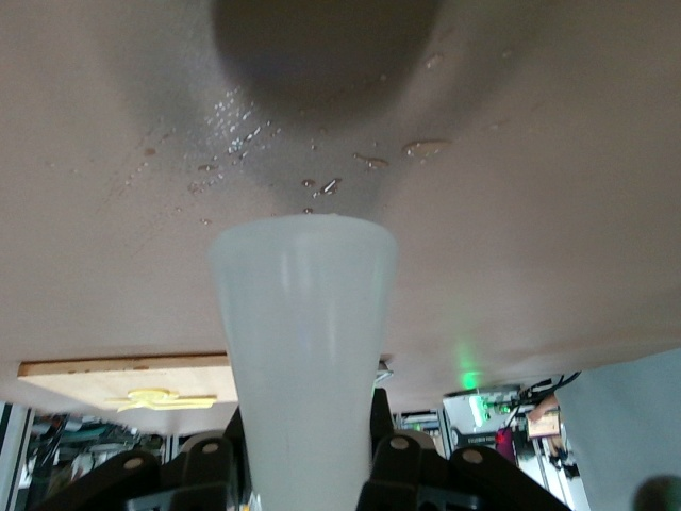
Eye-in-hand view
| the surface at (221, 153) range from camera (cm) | 18 |
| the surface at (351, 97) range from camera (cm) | 16 |
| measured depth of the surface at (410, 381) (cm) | 92 |
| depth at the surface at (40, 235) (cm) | 23 |
